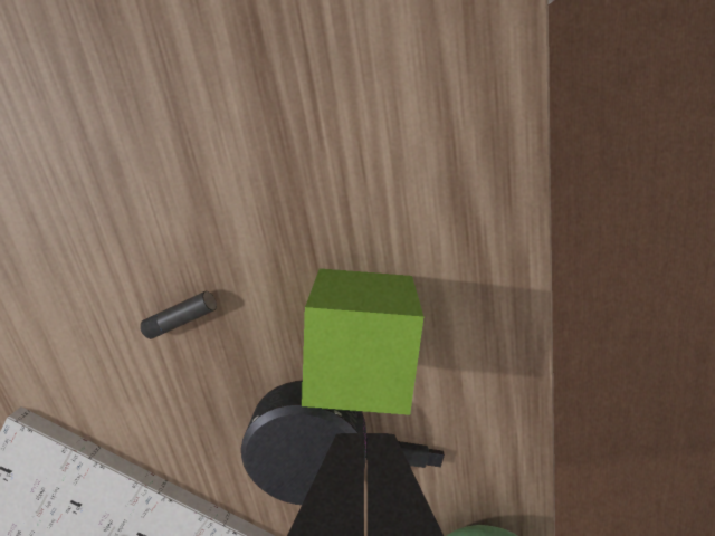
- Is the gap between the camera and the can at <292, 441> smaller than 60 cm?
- yes
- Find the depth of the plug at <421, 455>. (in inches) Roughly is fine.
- 12 in
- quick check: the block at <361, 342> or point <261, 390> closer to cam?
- the block at <361, 342>
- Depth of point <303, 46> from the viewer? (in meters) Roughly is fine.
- 0.22 m
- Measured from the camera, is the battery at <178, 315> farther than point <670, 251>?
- no
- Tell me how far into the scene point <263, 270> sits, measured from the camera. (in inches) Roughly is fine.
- 10 in
